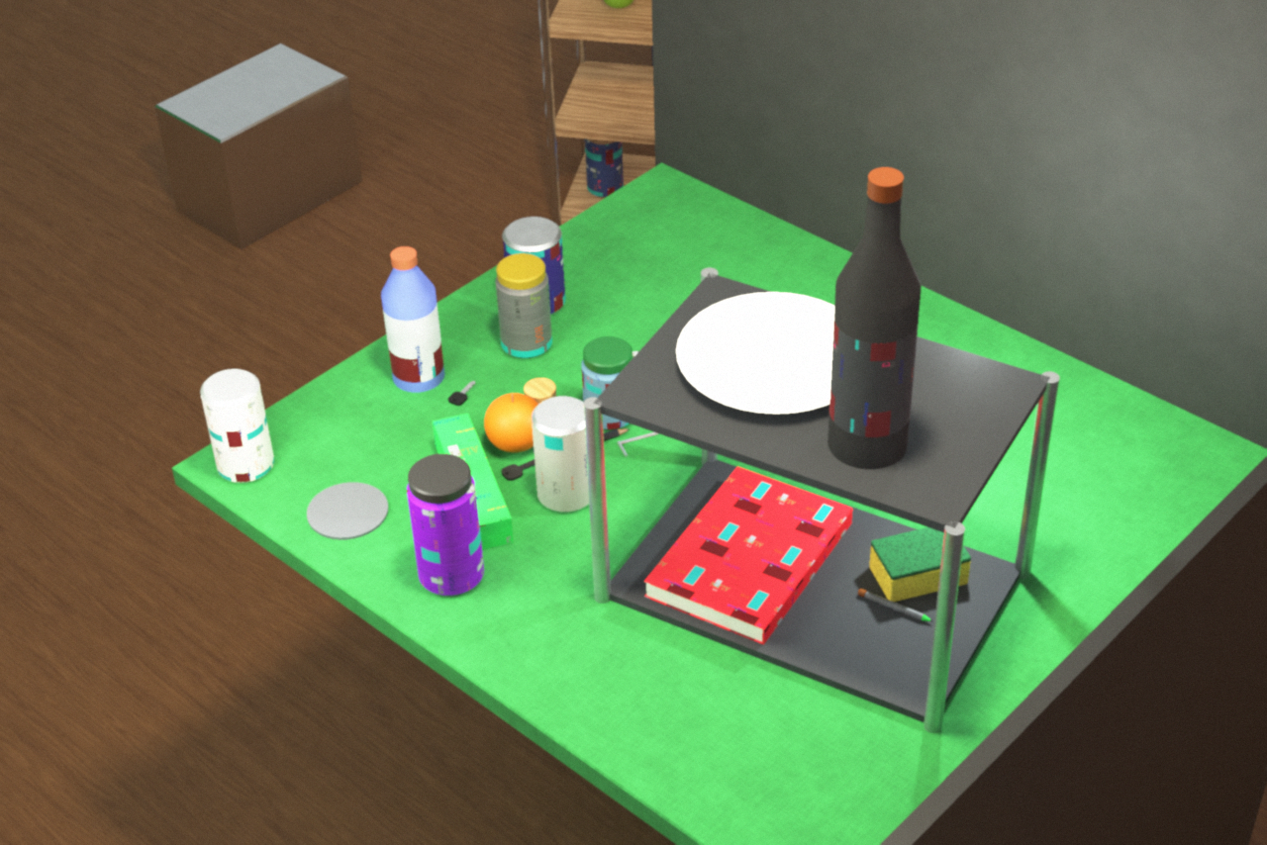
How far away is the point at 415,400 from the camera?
234.6cm

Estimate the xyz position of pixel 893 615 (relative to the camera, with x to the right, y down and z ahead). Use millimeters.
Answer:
(273, 203, 2038)

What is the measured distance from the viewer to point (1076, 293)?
2319mm

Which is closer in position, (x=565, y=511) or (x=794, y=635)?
(x=794, y=635)

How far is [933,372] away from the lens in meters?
1.930

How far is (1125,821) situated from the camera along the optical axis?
209.6 cm

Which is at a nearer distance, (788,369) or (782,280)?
(788,369)

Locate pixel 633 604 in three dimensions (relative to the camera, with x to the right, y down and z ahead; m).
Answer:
(-0.001, 0.193, 2.063)

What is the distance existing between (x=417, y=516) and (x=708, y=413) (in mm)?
342

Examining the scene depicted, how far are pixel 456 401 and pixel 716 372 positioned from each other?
50.4 centimetres

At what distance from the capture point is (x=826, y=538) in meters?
2.096

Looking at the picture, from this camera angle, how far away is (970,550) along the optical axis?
2109 mm

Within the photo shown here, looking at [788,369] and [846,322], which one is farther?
[788,369]

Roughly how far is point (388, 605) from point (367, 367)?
41.5 cm

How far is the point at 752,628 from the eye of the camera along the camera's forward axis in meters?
2.009

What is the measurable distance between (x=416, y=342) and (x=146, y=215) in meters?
2.076

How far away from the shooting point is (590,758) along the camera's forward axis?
191.5 centimetres
